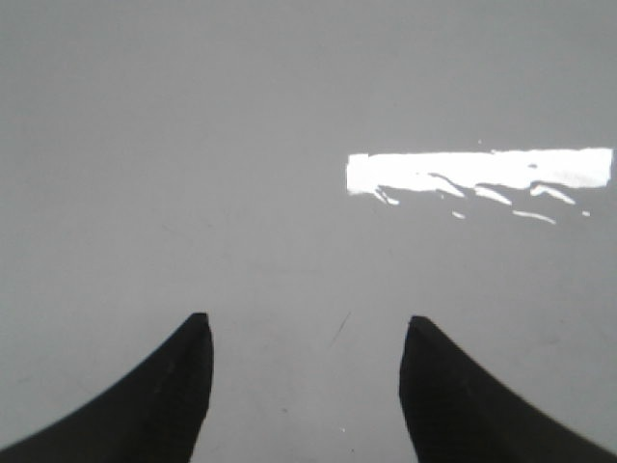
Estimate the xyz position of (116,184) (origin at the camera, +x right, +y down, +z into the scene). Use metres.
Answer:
(-0.092, -0.013, 0.227)

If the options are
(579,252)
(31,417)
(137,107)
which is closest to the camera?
(31,417)

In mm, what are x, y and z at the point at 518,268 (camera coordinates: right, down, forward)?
(94, 25, 216)

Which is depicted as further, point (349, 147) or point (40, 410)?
point (349, 147)

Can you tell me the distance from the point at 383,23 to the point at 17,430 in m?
0.258

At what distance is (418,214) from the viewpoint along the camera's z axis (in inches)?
8.83

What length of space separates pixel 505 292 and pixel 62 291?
0.638 ft

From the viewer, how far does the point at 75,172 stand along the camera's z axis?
22.9 centimetres

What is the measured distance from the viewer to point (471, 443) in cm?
7.6

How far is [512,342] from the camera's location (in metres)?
0.204

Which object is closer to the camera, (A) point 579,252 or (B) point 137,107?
(A) point 579,252

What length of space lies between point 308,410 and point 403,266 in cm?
7.4

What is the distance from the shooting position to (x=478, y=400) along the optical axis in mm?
79

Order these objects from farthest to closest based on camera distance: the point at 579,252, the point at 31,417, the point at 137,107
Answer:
the point at 137,107 > the point at 579,252 > the point at 31,417

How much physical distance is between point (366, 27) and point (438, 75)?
48 millimetres

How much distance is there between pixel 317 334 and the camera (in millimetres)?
205

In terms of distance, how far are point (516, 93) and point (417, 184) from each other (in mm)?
76

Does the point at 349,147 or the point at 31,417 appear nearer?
the point at 31,417

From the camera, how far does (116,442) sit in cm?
6.2

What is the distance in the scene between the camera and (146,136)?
0.237 meters

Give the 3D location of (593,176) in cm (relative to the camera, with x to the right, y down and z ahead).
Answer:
(13.8, -1.8, 23.3)

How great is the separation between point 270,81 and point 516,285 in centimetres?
15.5

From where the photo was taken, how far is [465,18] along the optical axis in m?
0.264
